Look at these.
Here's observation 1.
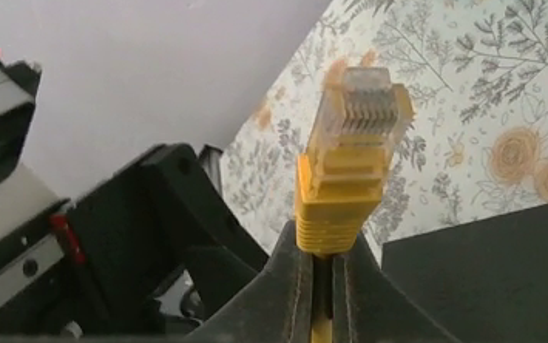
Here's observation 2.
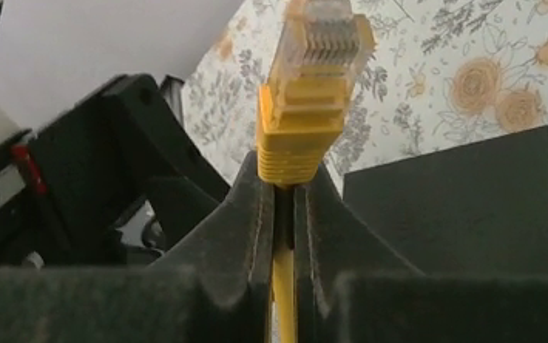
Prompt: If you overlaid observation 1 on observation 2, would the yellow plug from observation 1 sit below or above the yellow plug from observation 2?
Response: below

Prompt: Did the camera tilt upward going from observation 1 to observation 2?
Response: no

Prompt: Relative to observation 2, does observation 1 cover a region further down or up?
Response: up

